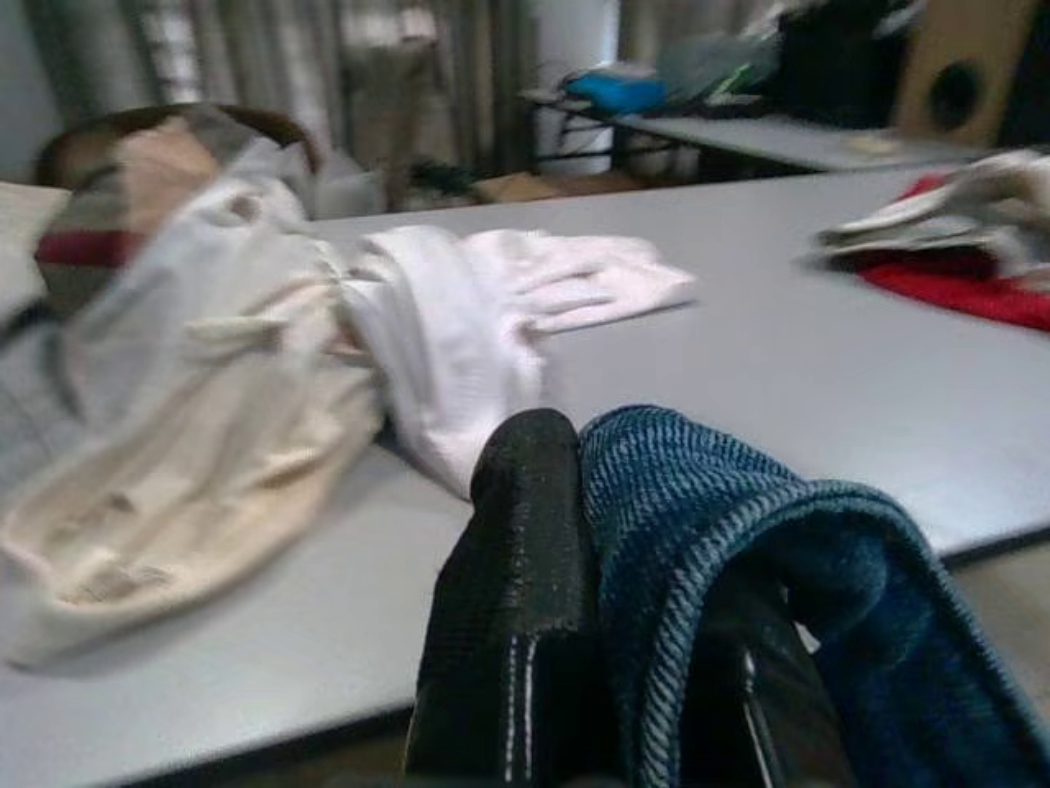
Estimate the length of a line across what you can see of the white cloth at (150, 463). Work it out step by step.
Real size ≈ 19.3 cm
Edge pixels: (35, 581), (332, 278)
Size in the image = sqrt((332 - 35)^2 + (581 - 278)^2) = 424 px
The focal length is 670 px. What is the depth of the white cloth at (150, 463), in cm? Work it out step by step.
Depth = focal length * real size / size in the image = 670 * 19.3 / 424 = 30.5 cm
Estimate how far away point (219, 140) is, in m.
0.370
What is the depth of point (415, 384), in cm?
34.6
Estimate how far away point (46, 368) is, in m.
0.337
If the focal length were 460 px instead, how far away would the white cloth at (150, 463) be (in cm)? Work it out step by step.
Depth = focal length * real size / size in the image = 460 * 19.3 / 424 = 20.9 cm
